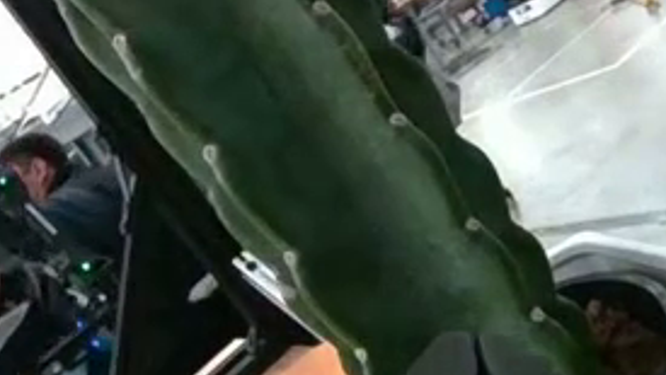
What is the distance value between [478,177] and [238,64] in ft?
0.21

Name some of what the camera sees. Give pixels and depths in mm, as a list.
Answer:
- cactus (286, 110): 178 mm

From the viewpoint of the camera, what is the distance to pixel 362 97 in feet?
0.59

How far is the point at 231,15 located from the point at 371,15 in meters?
0.04

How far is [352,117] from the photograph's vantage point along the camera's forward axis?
0.18 m

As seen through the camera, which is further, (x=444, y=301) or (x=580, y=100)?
(x=580, y=100)

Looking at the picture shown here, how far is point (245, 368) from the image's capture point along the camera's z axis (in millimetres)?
836

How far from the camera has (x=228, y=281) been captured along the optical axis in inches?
33.18

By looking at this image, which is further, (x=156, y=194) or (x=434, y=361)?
(x=156, y=194)

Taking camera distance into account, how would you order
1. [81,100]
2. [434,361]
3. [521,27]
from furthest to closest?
[521,27], [81,100], [434,361]

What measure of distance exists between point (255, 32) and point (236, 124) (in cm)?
2.0

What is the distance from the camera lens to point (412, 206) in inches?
7.12

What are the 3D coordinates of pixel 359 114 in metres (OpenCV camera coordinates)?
(0.006, -0.016, 0.179)

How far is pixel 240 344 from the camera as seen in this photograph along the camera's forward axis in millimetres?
892

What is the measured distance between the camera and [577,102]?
4.45 metres

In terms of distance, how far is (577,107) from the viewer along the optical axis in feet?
14.32

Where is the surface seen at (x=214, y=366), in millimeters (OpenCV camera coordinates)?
(-131, 202, 888)

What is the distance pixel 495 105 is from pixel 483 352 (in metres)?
5.36
